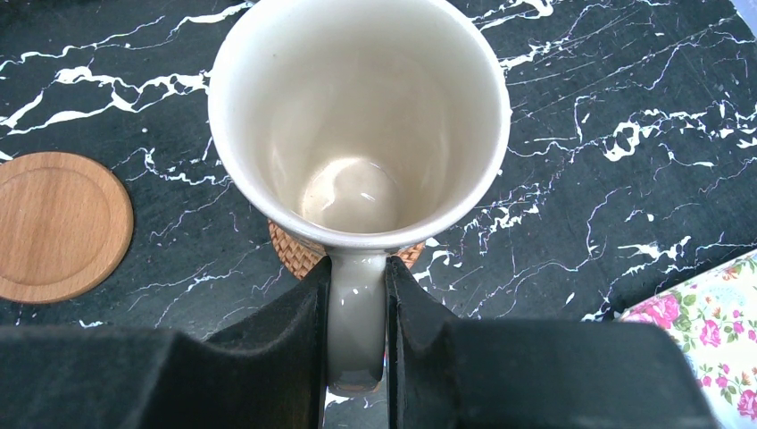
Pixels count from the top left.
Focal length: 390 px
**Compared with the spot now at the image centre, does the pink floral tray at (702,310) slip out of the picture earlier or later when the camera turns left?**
Earlier.

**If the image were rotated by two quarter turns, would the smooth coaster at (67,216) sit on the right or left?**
Right.

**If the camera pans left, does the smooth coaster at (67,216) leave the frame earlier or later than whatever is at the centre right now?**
Later.

